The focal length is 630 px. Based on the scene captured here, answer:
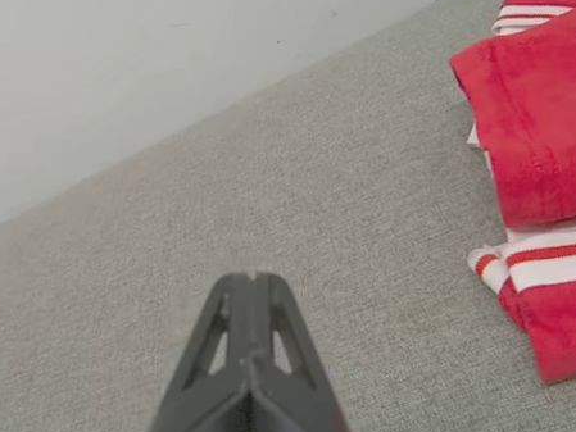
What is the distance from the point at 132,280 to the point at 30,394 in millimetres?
73

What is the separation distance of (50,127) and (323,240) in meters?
0.551

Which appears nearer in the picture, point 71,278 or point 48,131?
point 71,278

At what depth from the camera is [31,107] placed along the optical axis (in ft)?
2.328

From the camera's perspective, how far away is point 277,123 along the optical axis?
0.401 meters

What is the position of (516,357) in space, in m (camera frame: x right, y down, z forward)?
(0.073, 0.046, 0.214)

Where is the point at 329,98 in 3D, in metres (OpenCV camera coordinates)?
(0.025, -0.074, 0.400)

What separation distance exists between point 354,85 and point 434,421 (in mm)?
237

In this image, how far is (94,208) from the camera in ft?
1.398

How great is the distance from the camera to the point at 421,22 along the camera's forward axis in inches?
17.42

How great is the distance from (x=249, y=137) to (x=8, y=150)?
1.517 ft

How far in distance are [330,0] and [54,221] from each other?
399 millimetres

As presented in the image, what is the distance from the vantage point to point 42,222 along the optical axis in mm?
451

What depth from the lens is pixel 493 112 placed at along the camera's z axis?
9.93 inches

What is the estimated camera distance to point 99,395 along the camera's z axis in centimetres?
27.6

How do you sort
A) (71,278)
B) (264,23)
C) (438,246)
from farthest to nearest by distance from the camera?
(264,23) > (71,278) > (438,246)

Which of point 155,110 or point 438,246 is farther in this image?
point 155,110

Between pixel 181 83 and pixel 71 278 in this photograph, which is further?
pixel 181 83

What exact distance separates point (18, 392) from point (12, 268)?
127 millimetres

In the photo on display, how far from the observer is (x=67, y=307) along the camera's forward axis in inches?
13.29

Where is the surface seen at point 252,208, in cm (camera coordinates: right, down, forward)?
(-2.0, -0.4, 33.3)

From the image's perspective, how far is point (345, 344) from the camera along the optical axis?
0.243 metres

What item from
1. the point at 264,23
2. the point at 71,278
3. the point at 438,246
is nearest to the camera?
the point at 438,246
